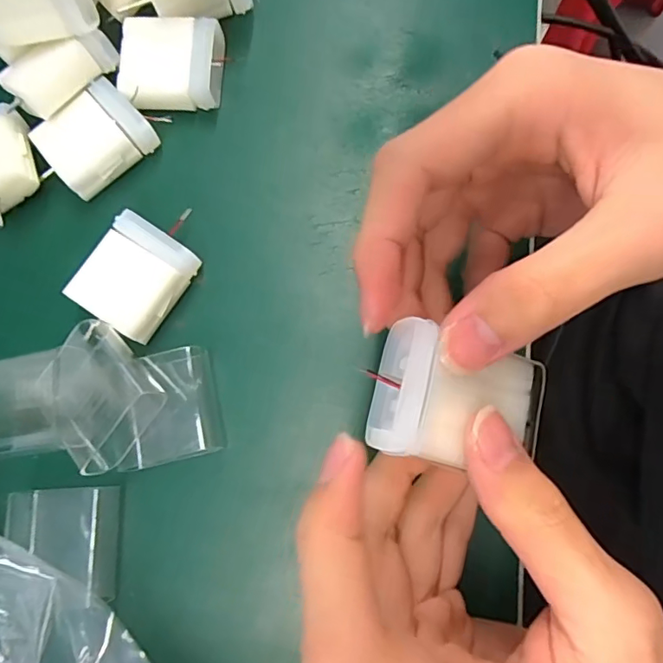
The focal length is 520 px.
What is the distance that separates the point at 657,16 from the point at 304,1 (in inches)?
46.47

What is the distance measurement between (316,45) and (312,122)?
4.7 centimetres

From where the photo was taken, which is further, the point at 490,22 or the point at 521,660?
the point at 490,22

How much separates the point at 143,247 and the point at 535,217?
16.5 centimetres

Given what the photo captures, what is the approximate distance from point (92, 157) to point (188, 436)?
0.139 meters

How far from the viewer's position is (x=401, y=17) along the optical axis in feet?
0.874

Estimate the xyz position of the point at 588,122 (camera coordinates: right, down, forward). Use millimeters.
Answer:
(72, -59, 147)

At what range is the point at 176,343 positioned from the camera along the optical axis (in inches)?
9.34

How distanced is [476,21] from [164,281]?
7.99 inches

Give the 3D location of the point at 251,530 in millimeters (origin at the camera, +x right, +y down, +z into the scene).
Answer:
(-34, 83, 219)

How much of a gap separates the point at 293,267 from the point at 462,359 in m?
0.111

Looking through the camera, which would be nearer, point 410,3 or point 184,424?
point 184,424

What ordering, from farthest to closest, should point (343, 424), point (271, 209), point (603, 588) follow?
point (271, 209), point (343, 424), point (603, 588)

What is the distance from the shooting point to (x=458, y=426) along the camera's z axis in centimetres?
15.7

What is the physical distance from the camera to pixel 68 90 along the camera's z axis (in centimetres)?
25.1

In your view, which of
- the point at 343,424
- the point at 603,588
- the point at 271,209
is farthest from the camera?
the point at 271,209

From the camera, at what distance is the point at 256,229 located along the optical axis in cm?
24.4

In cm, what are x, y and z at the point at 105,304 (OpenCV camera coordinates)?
(-9.7, -1.2, 22.4)

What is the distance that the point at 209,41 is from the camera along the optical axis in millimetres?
256

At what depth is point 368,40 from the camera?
267 mm

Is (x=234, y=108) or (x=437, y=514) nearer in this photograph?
(x=437, y=514)

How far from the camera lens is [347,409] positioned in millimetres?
225

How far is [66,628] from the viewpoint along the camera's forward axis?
0.579 ft
